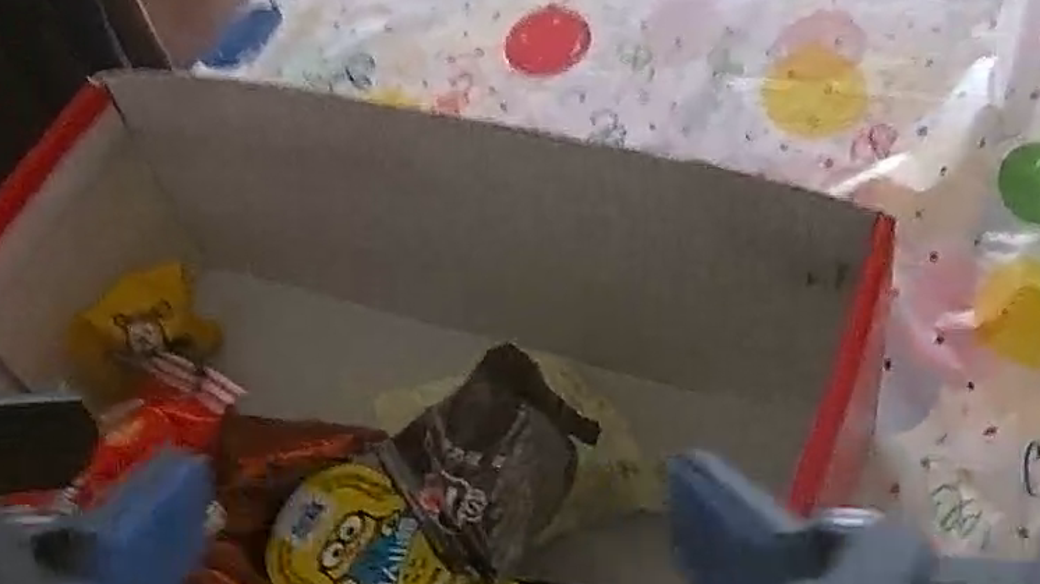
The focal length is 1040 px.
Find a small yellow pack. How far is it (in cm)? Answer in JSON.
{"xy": [149, 325], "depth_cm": 37.4}
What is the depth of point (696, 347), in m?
0.319
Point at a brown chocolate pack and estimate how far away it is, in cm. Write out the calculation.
Pixel: (491, 464)
Endpoints: (424, 530), (560, 397)
Span in pixels = sqrt((560 - 424)**2 + (530 - 397)**2) = 190 px
Real span ~ 5.0 cm
Distance = focal length * real span / span in pixels = 1040 * 5.0 / 190 = 27.4 cm
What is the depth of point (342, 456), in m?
0.320
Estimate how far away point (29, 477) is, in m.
0.178
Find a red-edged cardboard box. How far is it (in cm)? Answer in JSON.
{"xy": [463, 184], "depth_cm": 31.9}
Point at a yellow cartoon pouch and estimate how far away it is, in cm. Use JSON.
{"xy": [379, 562], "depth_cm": 27.9}
